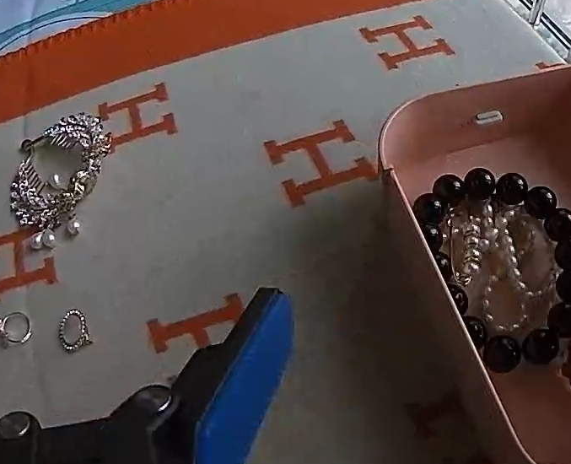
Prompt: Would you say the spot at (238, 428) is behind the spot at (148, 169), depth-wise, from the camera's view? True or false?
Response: false

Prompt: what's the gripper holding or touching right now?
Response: The gripper doesn't appear to be holding or touching anything.

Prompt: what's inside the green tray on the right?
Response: The tray is pink; it holds beaded jewelry.

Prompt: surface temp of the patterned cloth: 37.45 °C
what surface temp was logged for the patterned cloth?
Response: 37.45 °C

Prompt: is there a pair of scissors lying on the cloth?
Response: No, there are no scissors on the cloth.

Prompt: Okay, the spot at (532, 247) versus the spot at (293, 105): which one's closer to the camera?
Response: The spot at (532, 247).

